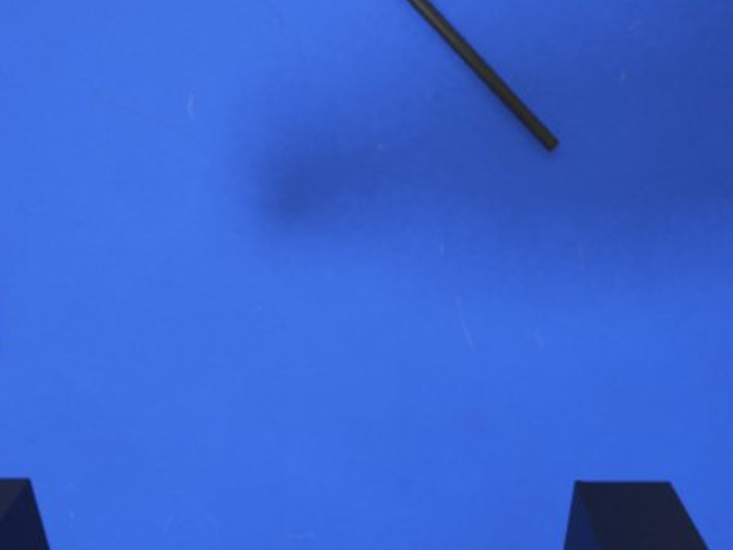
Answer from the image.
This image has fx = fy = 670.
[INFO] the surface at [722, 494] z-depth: 22 cm.
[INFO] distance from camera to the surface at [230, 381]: 20 cm.
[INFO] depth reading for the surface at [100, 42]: 16 cm.
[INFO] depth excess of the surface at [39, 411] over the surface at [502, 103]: 4 cm.
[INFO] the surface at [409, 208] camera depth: 18 cm.
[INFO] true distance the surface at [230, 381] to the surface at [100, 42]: 10 cm.
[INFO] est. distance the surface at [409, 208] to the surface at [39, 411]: 13 cm.
